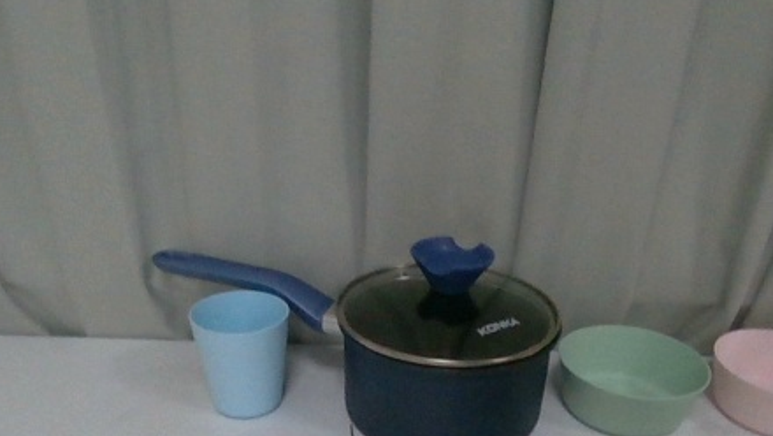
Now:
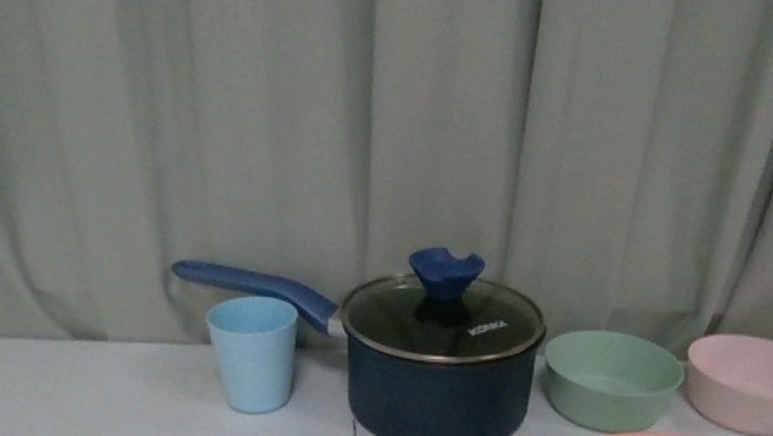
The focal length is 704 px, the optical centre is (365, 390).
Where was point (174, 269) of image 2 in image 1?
[155, 261]
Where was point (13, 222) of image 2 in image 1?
out of view
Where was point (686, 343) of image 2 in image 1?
[711, 338]
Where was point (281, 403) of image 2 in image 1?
[272, 406]
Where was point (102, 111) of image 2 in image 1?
[70, 87]
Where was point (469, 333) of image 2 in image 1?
[478, 332]
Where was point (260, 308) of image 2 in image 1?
[249, 304]
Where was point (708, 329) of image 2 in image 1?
[735, 322]
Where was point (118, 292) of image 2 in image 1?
[95, 286]
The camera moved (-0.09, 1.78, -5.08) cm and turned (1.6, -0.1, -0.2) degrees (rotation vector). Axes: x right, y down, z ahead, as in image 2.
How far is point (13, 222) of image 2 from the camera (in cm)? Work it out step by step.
In image 1: out of view, so can't triangulate
Depth by eye ≈ 64.4 cm
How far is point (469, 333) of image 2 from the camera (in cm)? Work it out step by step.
In image 1: (478, 332)
Lens distortion: small
Without the rotation = (478, 332) rotated by (-1.6, 0.1, 0.2) degrees = (479, 352)
Parallax in y = 352 - 333 = 19 px
Pixels from centre = 352 - 390 = -38 px
Depth = (focal length * move down - pixels from centre * move ahead) / parallax = (704 * 1.78 - (-38) * (-5.08)) / 19 = (1253.12 - 193.04) / 19 = 1060.08 / 19 = 55.8 cm
